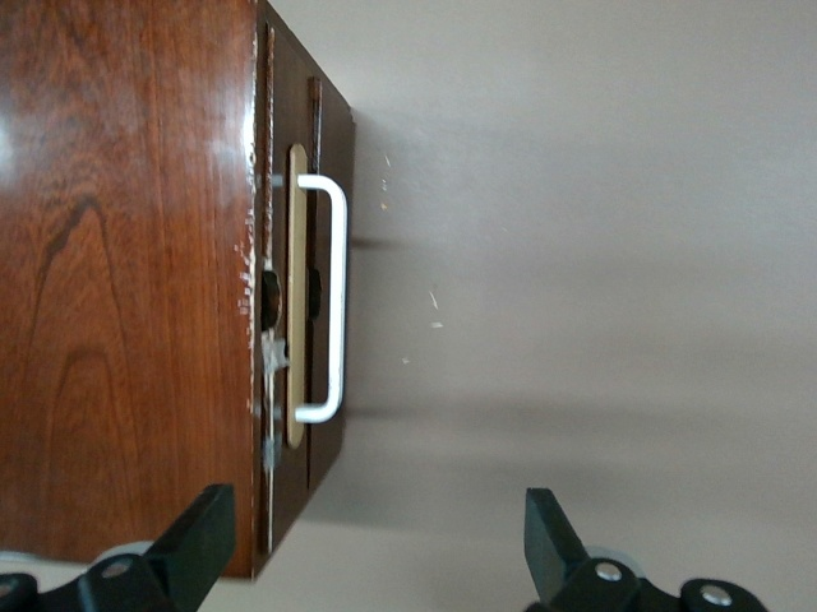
the white handle distance (gripper tips):
18 centimetres
